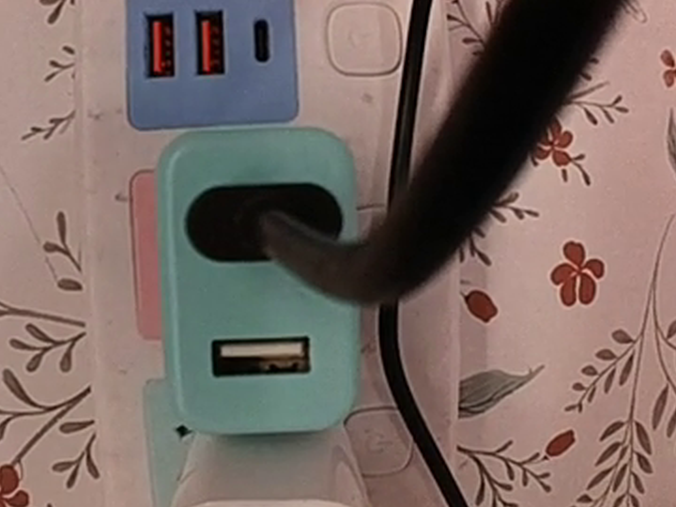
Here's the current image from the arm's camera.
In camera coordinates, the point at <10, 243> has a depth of 0.146 metres.
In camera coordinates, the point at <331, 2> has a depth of 0.122 metres.
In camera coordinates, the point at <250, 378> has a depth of 0.081 metres.
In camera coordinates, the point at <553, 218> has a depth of 0.165 metres.
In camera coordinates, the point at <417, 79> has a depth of 0.127 metres.
